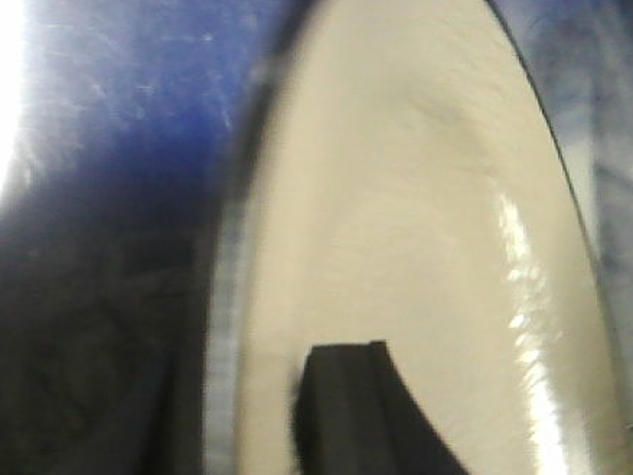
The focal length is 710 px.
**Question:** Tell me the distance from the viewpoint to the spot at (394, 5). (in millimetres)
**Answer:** 153

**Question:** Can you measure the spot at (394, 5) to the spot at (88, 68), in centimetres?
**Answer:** 7.7

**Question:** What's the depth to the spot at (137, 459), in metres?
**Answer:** 0.077

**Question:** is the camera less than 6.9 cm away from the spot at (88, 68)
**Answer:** Nope.

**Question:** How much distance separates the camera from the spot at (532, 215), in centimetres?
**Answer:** 22.7

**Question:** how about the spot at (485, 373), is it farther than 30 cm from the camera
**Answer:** Nope.

